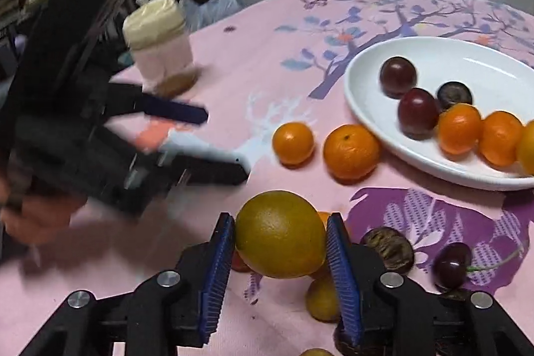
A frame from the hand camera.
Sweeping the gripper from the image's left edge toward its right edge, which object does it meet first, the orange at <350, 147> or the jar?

The jar.

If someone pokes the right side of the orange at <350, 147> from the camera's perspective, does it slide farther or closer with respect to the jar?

Closer.

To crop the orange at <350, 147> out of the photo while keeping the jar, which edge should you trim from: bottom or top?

Bottom.

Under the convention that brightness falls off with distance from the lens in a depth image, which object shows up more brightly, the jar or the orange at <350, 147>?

The orange.

